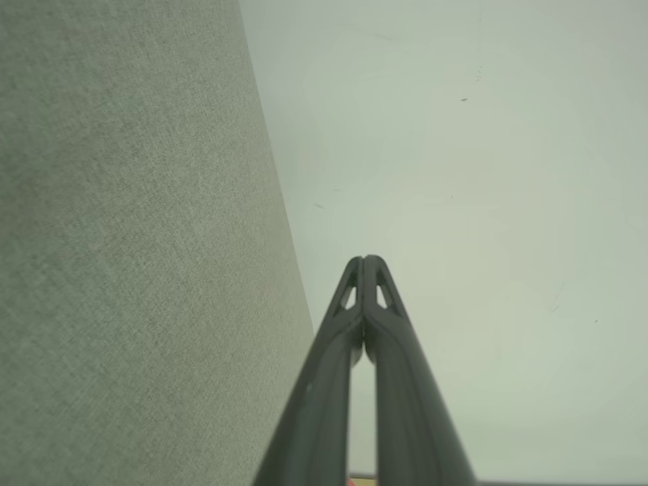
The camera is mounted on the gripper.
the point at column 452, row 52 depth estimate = 0.378 m
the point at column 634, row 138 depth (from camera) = 0.373 m
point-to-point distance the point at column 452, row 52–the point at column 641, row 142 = 0.272 m
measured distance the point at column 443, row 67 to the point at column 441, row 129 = 0.070 m
